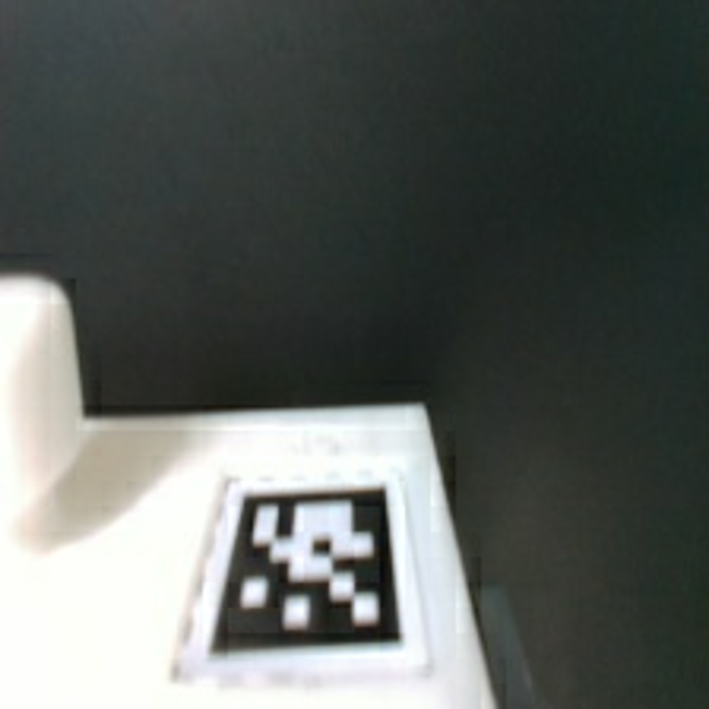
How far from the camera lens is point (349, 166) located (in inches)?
3.79

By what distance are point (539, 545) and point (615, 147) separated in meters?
0.049

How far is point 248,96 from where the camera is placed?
94 millimetres

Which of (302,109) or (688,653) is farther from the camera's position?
(688,653)

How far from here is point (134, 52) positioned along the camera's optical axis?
0.092 meters

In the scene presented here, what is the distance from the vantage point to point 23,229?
0.096 meters

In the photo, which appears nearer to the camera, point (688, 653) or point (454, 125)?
point (454, 125)

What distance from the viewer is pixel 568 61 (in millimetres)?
95

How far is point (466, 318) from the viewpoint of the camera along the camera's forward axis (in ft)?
0.334

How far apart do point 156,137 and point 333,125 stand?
0.033m

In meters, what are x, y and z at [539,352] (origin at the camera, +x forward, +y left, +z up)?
(0.103, -0.037, 0.000)

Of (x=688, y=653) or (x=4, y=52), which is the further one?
(x=688, y=653)

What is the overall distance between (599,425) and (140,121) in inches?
3.87

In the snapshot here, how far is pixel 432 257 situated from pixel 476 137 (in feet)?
0.050

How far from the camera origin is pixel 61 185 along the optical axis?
0.312 ft

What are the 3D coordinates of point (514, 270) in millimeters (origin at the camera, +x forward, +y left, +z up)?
(101, -31, 9)

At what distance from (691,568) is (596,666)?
24 mm

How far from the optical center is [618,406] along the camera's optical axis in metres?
0.106

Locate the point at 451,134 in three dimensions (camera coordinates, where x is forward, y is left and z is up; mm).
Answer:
(96, -18, 23)

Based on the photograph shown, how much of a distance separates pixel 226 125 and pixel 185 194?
0.44 inches

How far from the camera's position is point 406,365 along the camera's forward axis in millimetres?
103
